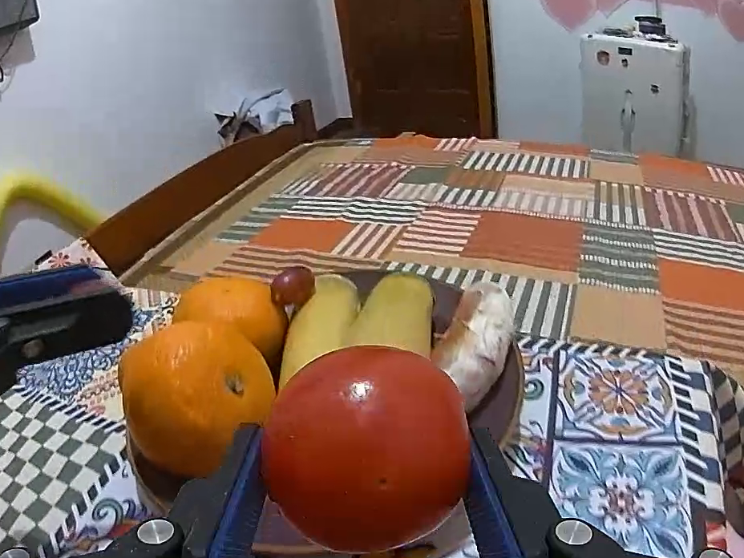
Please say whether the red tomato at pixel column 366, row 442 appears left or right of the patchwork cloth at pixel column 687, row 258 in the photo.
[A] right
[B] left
[B]
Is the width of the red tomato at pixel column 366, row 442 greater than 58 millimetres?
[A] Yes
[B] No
[B]
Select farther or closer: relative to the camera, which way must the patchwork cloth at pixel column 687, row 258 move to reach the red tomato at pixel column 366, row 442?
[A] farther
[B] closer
[B]
